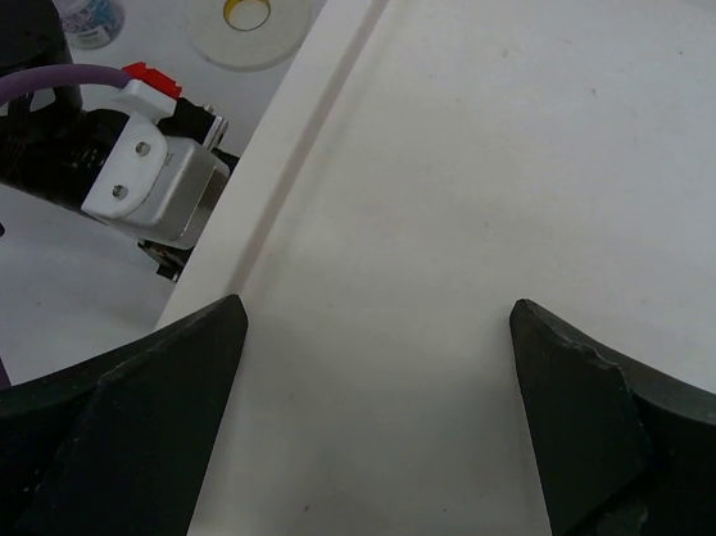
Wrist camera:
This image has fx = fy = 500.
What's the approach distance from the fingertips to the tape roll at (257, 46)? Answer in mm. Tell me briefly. To be level with the tape roll at (257, 46), the gripper must still advance 333mm.
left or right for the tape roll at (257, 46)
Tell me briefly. To reach the tape roll at (257, 46), the hand has to go left.
